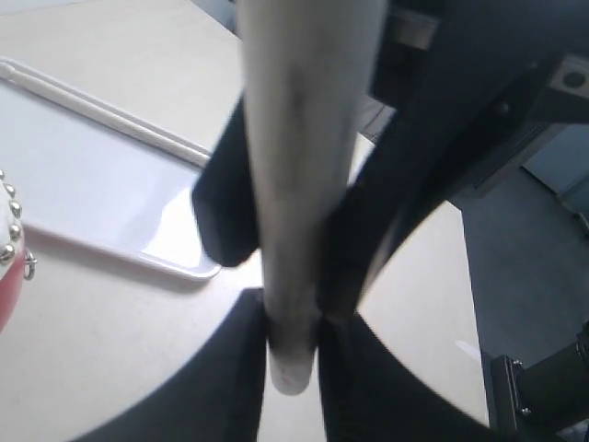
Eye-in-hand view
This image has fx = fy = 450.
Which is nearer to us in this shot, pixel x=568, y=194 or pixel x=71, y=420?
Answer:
Pixel x=71, y=420
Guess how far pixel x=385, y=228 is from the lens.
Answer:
72 mm
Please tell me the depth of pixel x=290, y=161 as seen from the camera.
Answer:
61 mm
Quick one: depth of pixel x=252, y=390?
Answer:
83 mm
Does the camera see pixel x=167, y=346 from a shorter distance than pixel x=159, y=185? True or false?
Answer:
True
